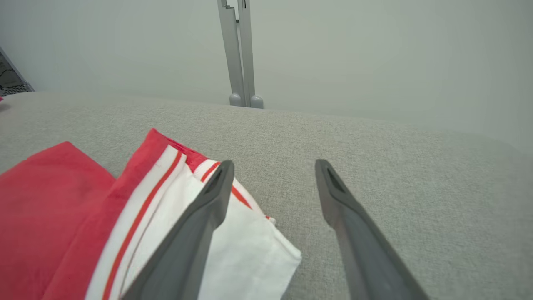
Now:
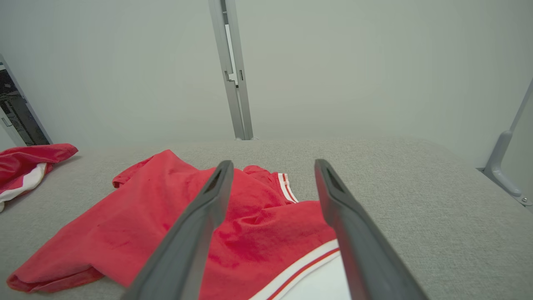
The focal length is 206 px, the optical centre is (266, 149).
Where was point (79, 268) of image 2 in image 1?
out of view
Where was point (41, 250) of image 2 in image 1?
out of view
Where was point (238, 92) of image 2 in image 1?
[238, 30]
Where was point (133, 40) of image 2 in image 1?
out of view
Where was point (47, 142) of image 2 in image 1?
[13, 71]
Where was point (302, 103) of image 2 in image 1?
[329, 55]
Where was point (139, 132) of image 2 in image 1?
[113, 71]
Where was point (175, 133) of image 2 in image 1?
[156, 78]
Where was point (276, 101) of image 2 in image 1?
[291, 49]
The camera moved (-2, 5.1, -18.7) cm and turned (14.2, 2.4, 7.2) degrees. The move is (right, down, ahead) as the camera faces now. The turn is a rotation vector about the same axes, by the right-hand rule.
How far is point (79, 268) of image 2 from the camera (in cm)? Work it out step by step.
Same point in image 1: out of view, so can't triangulate
Estimated depth ~ 21.1 cm
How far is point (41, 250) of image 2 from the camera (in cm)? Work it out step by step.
Same point in image 1: out of view, so can't triangulate
Estimated depth ~ 22.9 cm
